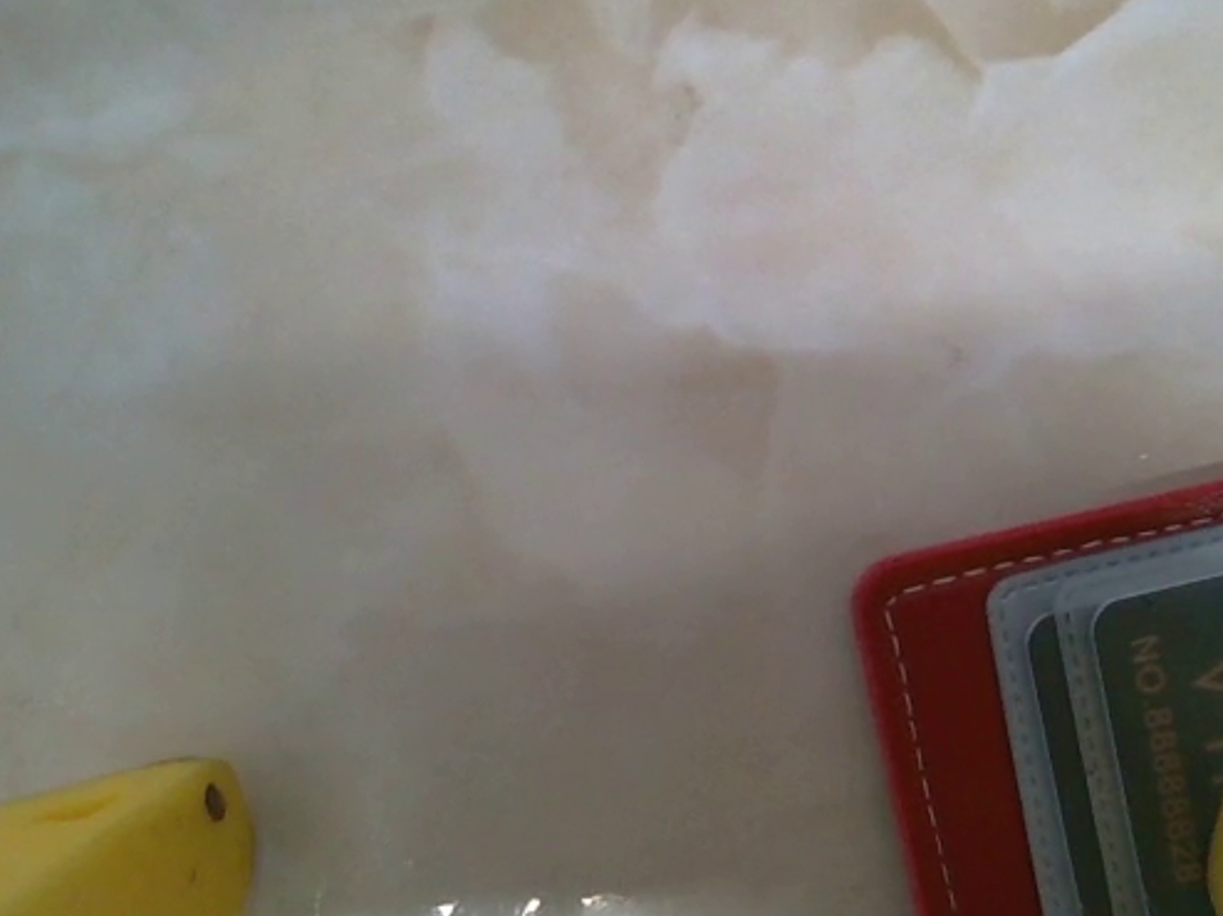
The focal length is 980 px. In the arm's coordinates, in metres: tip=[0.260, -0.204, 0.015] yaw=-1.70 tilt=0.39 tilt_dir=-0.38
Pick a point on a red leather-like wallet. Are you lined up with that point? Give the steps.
Red leather-like wallet: at (924, 600)
Going straight down, the gripper lands at: (727, 797)
Gap right in the image ≈ 0.019 m
Gap up in the image ≈ 0.021 m
Image right, in the arm's axes = (cos(yaw), sin(yaw)) = (cos(-1.70), sin(-1.70)) = (-0.129, -0.992)
Image up, in the arm's axes = (-sin(yaw), cos(yaw)) = (0.992, -0.129)
Move = gap right · image right + gap up · image up = 0.019 · (-0.129, -0.992) + 0.021 · (0.992, -0.129) = (0.018, -0.022) m
Goal = tip + move = (0.260, -0.204) + (0.018, -0.022) = (0.278, -0.226) m
Length of the move = √(0.018² + (-0.022)²) = 0.028 m
Lined up (within 0.02 m)? 0.028 ≥ 0.02, so no
